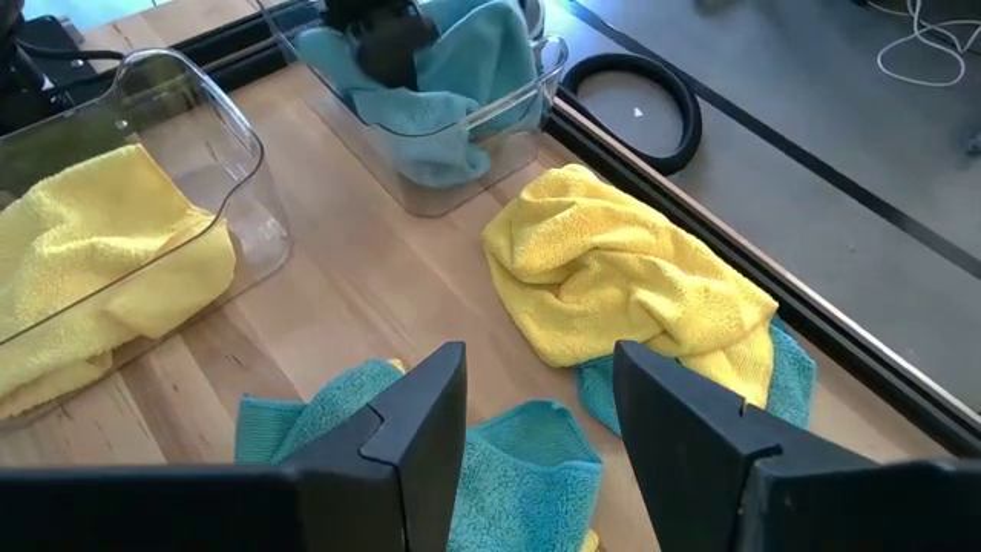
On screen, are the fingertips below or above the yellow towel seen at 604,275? Below.
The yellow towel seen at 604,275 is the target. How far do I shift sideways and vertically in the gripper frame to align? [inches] 2.6 in to the right and 2.8 in down.
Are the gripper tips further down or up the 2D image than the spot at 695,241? Down.
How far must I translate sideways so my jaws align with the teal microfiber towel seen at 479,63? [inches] 1.0 in to the left.
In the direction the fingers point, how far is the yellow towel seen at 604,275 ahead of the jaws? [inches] 9.7 in.
